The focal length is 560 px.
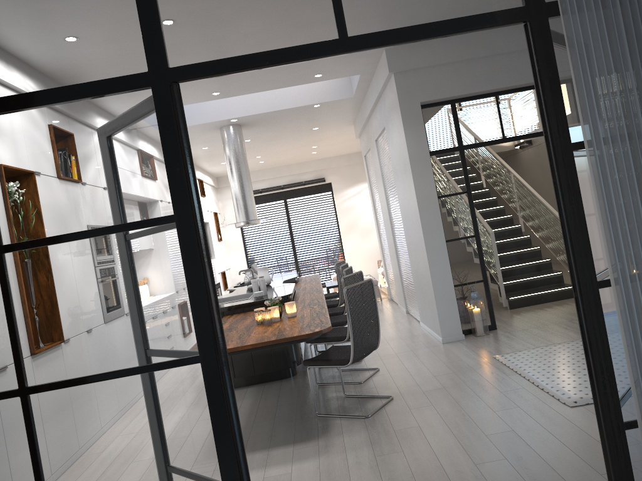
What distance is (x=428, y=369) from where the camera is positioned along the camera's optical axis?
17.3 feet

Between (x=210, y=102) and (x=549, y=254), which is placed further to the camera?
(x=549, y=254)

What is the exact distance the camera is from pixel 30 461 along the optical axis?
1980mm

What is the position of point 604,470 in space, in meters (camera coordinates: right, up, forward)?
(1.46, -1.26, 2.86)

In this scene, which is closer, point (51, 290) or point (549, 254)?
point (51, 290)

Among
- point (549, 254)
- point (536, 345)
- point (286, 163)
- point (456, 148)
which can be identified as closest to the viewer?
point (536, 345)

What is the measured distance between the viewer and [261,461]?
3785 mm

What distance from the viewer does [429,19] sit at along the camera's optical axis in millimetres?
2032

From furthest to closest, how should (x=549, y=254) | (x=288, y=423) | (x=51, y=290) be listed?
1. (x=549, y=254)
2. (x=288, y=423)
3. (x=51, y=290)

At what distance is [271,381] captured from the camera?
5.88 m

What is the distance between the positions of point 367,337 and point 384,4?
2.97m

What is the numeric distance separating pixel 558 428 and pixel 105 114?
316 cm

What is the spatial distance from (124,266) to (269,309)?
2702 millimetres

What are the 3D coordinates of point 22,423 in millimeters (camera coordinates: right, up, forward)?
(-1062, -703, 1981)

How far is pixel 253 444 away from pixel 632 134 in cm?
340

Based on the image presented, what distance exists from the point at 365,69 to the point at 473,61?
4.30ft

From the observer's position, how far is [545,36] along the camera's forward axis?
203cm

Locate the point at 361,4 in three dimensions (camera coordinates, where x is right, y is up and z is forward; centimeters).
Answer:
(15, 81, 203)

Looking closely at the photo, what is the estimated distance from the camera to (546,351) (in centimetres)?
510

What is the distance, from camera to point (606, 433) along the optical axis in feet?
6.61

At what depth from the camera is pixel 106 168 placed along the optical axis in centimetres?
200

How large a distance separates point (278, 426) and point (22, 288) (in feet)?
9.54
